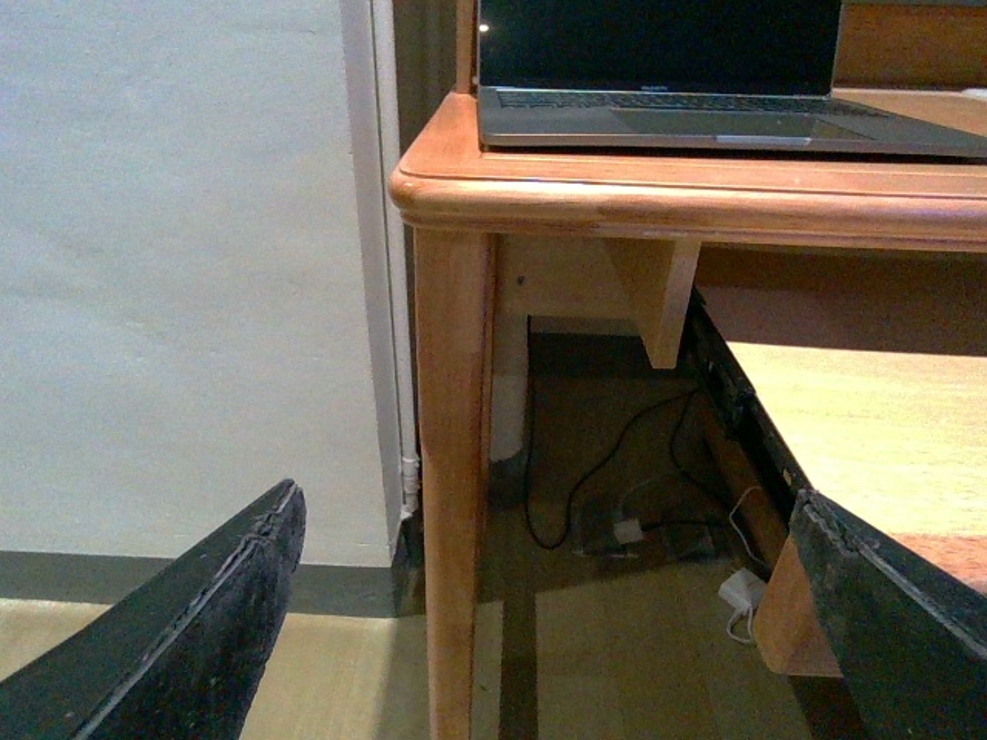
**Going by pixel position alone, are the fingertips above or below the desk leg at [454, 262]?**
below

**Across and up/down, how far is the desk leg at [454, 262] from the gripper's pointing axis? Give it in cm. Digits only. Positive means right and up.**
-3, -4

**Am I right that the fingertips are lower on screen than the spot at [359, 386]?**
yes

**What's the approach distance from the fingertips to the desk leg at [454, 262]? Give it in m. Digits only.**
0.22

